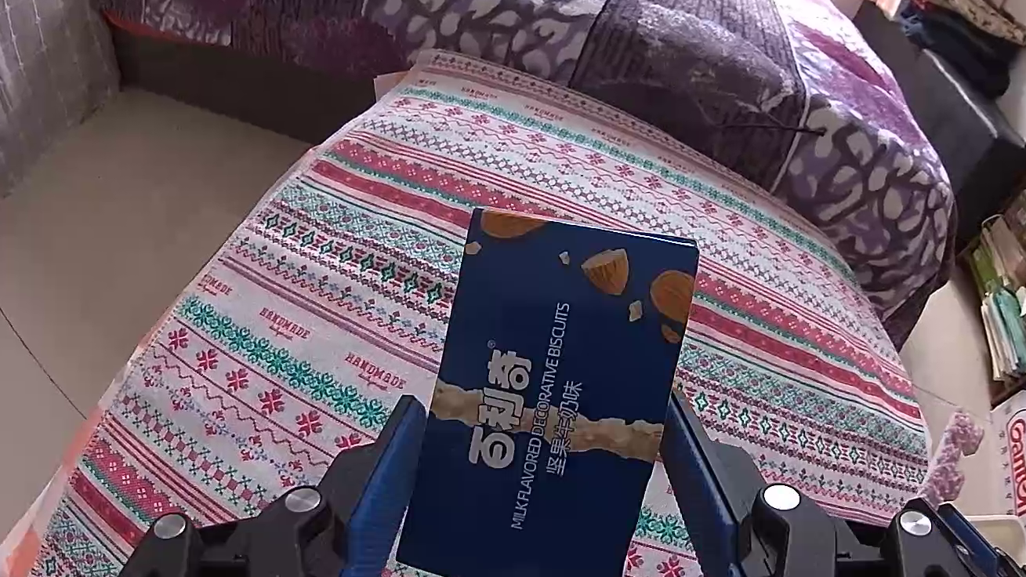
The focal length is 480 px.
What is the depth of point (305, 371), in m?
0.267
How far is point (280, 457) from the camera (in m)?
0.234
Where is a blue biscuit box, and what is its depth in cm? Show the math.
Pixel: (552, 410)
Endpoints: (436, 377), (663, 435)
Size in pixels = √((663 − 436)² + (435 − 377)²) = 234 px
True size ≈ 5.2 cm
Depth = focal length × true size ÷ size in pixels = 480 × 5.2 ÷ 234 = 10.7 cm
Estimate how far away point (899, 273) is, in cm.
48.4
